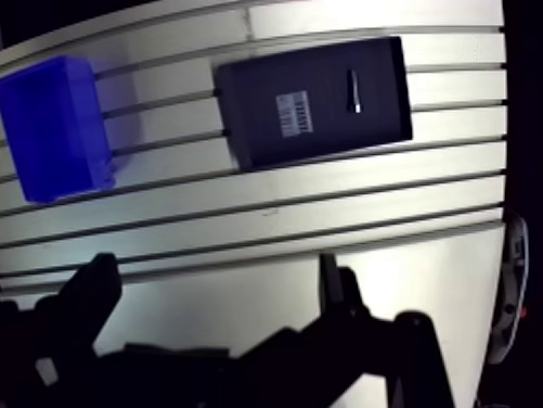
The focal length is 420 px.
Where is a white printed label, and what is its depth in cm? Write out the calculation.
Location: (293, 105)
Opposite edges: (291, 94), (298, 134)
Span in the image = √((298 - 291)² + (134 - 94)²) = 41 px
True span ≈ 4.9 cm
Depth = focal length · true span / span in the image = 420 · 4.9 / 41 = 50.2 cm
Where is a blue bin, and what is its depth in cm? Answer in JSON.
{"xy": [46, 93], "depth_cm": 44.3}
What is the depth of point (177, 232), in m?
0.534
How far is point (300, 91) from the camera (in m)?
0.469
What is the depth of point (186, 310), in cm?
57.2
